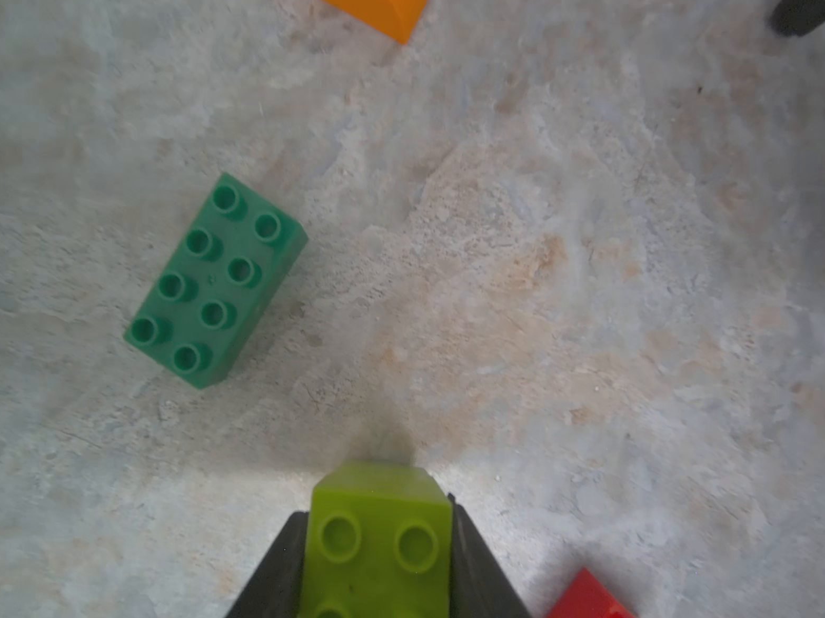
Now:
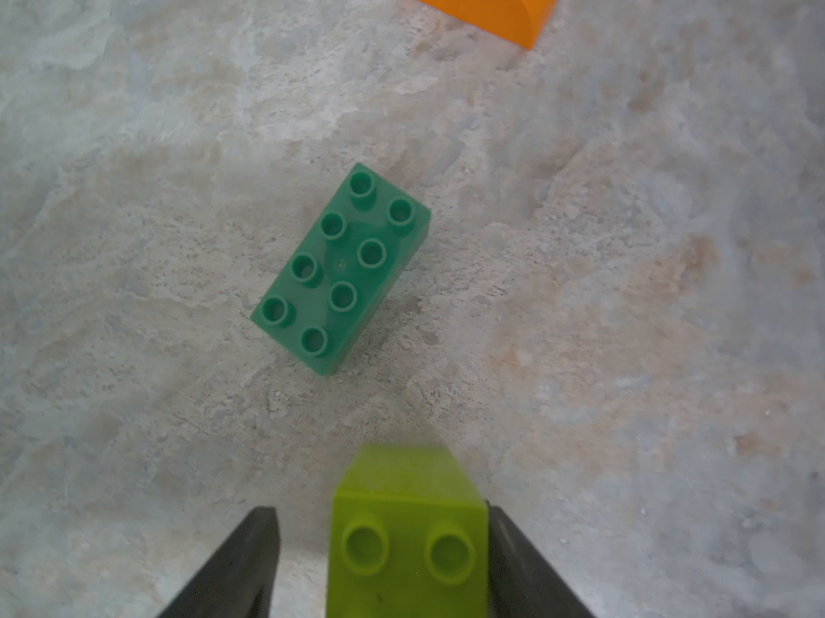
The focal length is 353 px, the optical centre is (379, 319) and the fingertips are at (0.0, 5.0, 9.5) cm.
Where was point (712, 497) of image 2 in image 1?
[551, 460]
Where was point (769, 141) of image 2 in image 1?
[613, 146]
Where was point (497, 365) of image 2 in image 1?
[376, 362]
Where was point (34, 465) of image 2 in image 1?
out of view
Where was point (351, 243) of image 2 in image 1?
[221, 259]
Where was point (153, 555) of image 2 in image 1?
[55, 564]
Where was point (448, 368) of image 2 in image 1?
[332, 368]
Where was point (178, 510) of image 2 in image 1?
[77, 521]
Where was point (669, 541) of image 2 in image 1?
[517, 499]
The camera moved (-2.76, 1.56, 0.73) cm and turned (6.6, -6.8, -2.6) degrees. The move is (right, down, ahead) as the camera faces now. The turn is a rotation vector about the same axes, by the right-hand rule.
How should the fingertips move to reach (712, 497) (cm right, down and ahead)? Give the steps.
Match in image 1: (551, 460)
Lens distortion: small
With the camera's turn undone = (551, 460) rotated by (-6.6, 6.8, 2.6) degrees = (610, 532)
Disparity in x = 610 − 712 = -102 px
Pixels from centre = 610 − 379 = 231 px
Depth = (focal length × move right − pixels from centre × move ahead) ÷ disparity = (353 × (-2.76) − 231 × 0.73) ÷ (-102) = (-974.28 − 168.63) ÷ (-102) = -1142.91 ÷ (-102) = 11.2 cm
Right of the camera ≈ 10.6 cm
Down from the camera ≈ 5.3 cm
Offset = (right, down, depth) − fingertips = (10.6, 5.3, 11.2) − (0.0, 5.0, 9.5) = (10.6, 0.3, 1.7) cm
Would closing now pinch that exact spot? no
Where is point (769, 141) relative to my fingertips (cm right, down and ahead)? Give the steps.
Match in image 1: (613, 146)
Lens distortion: small
With the camera's turn undone = (613, 146) rotated by (-6.6, 6.8, 2.6) degrees = (672, 193)
Disparity in x = 672 − 769 = -97 px
Pixels from centre = 672 − 379 = 293 px
Depth = (focal length × move right − pixels from centre × move ahead) ÷ disparity = (353 × (-2.76) − 293 × 0.73) ÷ (-97) = (-974.28 − 213.89) ÷ (-97) = -1188.17 ÷ (-97) = 12.2 cm
Right of the camera ≈ 13.5 cm
Down from the camera ≈ -5.8 cm
Offset = (right, down, depth) − fingertips = (13.5, -5.8, 12.2) − (0.0, 5.0, 9.5) = (13.5, -10.8, 2.7) cm
Would closing now pinch that exact spot? no
